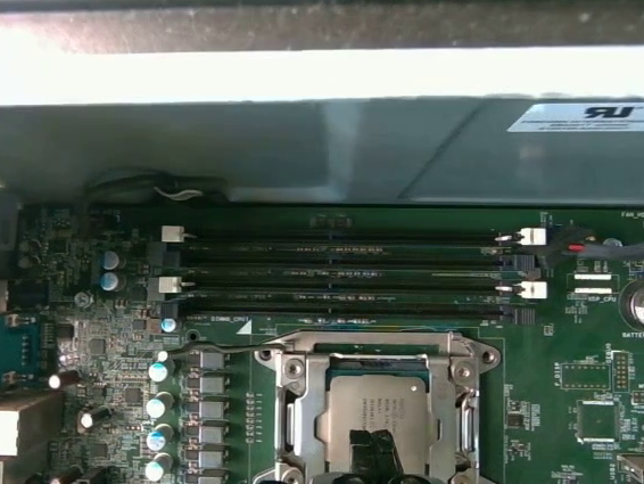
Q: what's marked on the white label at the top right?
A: a backwards R and a U logo
Q: Estimate the distance between the camera and the spot at (292, 152). Measure in cm.
A: ~13.0 cm
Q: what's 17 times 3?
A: 51
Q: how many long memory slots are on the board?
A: four
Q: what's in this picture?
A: A view into a computer case showing a green circuit board with a processor in its socket, memory slots above it, and a grey metal panel along the top.
